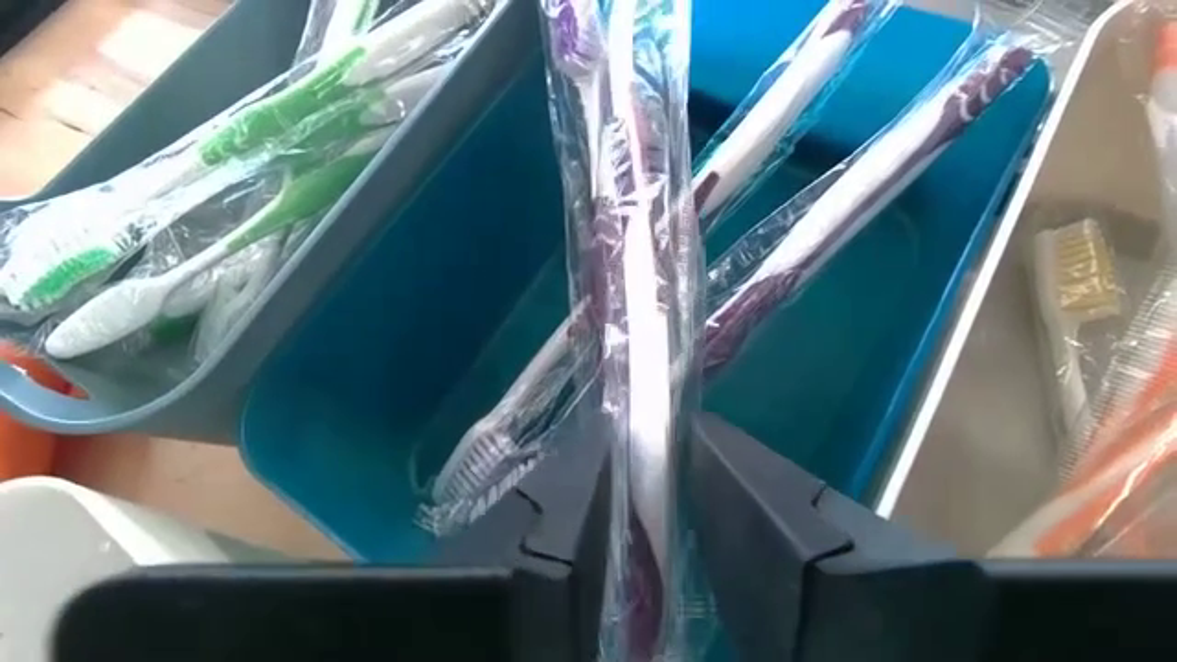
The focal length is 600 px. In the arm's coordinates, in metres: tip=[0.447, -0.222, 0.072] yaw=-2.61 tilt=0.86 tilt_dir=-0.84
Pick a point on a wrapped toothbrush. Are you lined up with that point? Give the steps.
Wrapped toothbrush: at (633, 276)
Going straight down, the gripper lands at: (658, 430)
Error right in the image ≈ -0.002 m
Error up in the image ≈ 0.029 m
Image right, in the arm's axes = (cos(yaw), sin(yaw)) = (cos(-2.61), sin(-2.61)) = (-0.862, -0.507)
Image up, in the arm's axes = (-sin(yaw), cos(yaw)) = (0.507, -0.862)
Move = error right × image right + error up × image up = -0.002 × (-0.862, -0.507) + 0.029 × (0.507, -0.862) = (0.016, -0.024) m
Goal = tip + move = (0.447, -0.222) + (0.016, -0.024) = (0.463, -0.246) m
Length of the move = √(0.016² + (-0.024)²) = 0.029 m
Lined up (within 0.02 m)? 0.029 ≥ 0.02, so no
